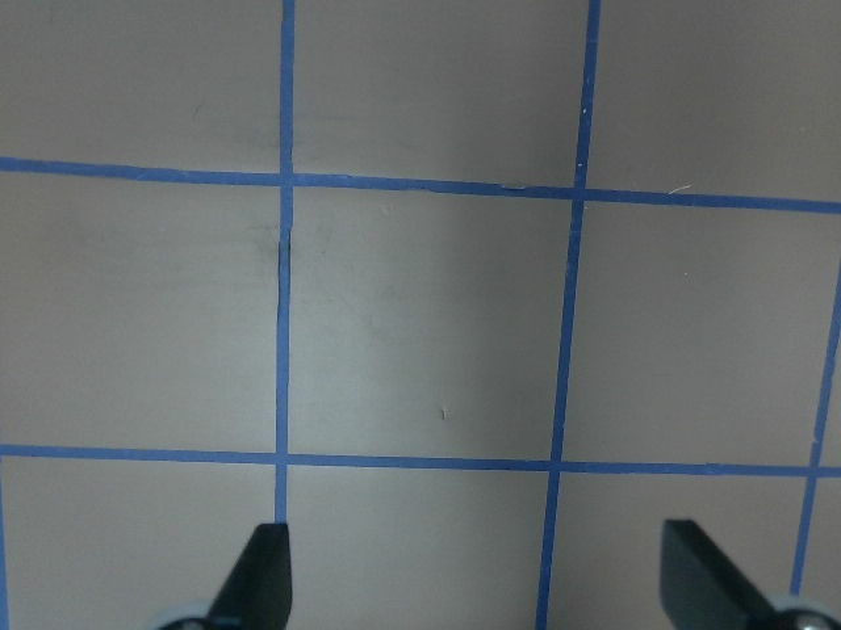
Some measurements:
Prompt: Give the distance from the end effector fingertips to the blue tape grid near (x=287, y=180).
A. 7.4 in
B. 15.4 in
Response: B. 15.4 in

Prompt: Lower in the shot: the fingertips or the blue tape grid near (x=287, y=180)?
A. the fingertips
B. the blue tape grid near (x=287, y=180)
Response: A. the fingertips

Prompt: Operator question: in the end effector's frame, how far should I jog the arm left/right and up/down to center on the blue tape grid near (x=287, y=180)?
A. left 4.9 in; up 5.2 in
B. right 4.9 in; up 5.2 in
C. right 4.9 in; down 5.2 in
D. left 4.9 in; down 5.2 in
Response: A. left 4.9 in; up 5.2 in

